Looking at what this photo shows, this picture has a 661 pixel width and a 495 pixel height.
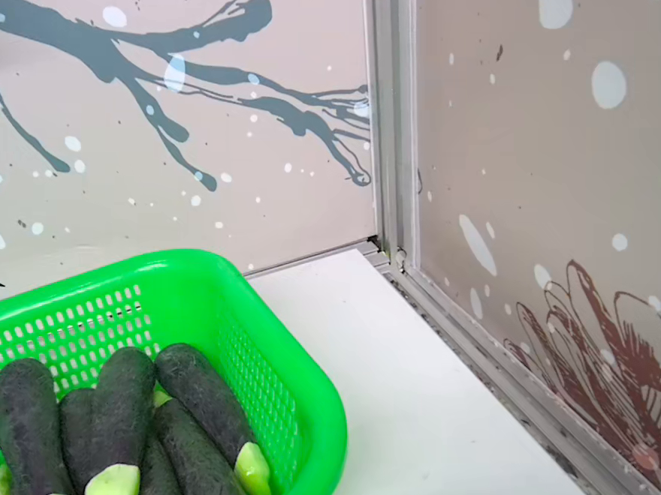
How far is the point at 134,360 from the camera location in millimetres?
351

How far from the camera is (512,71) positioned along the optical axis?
1.229 feet

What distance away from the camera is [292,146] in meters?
0.557

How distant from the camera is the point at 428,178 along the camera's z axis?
0.544m

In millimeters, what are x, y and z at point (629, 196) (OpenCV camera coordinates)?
(166, -24, 301)

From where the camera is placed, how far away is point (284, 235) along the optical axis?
23.20 inches

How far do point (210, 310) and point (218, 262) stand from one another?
0.119 feet

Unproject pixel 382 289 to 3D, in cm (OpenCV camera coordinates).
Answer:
(5.0, 4.1, 50.3)

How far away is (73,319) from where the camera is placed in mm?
365

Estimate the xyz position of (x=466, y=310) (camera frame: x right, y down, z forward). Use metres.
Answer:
(0.138, 0.064, 0.533)

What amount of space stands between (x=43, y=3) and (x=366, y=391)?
1.325 ft

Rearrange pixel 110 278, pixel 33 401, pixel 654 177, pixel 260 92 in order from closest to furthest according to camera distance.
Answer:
pixel 654 177, pixel 33 401, pixel 110 278, pixel 260 92

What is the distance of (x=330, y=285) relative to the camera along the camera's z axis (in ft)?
1.692

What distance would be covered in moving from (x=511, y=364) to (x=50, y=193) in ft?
1.524

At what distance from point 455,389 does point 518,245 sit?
0.120 metres

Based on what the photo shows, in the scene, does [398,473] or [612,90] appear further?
[398,473]

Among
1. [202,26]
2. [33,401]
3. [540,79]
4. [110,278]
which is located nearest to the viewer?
[33,401]

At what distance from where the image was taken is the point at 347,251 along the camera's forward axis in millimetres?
572

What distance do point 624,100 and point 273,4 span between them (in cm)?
32.8

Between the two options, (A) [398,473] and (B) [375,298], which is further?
(B) [375,298]

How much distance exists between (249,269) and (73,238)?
0.191m

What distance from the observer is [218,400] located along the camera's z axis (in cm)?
33.1

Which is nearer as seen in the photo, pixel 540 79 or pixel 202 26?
pixel 540 79
